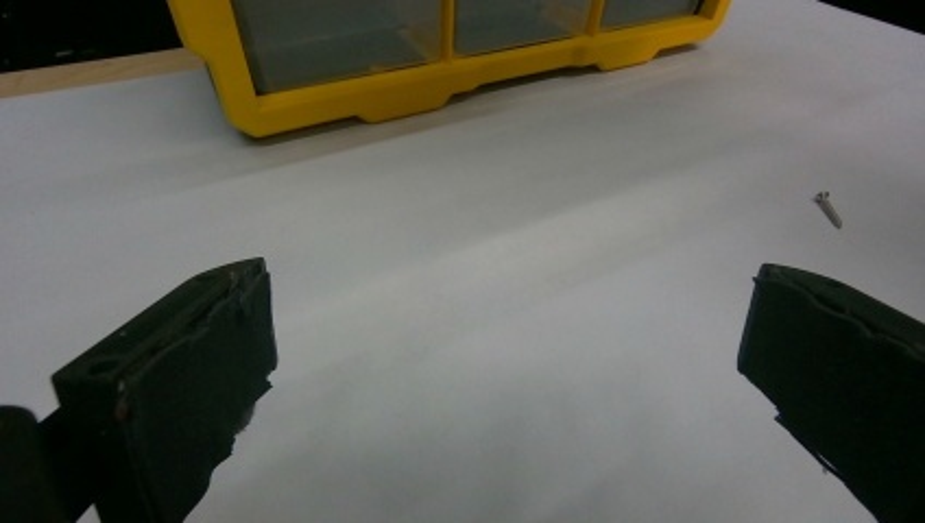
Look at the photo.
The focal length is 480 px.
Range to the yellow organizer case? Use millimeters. approximately 251 millimeters
